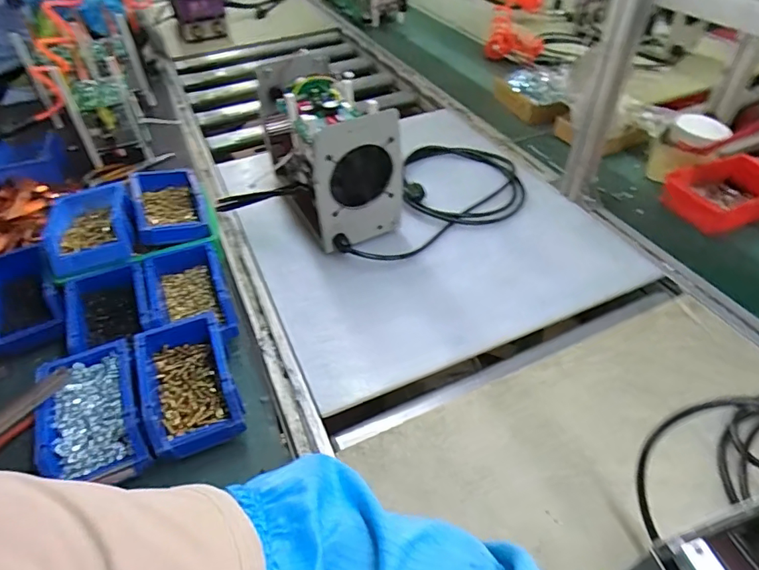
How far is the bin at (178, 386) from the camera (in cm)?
60.2
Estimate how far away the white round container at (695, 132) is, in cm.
93.0
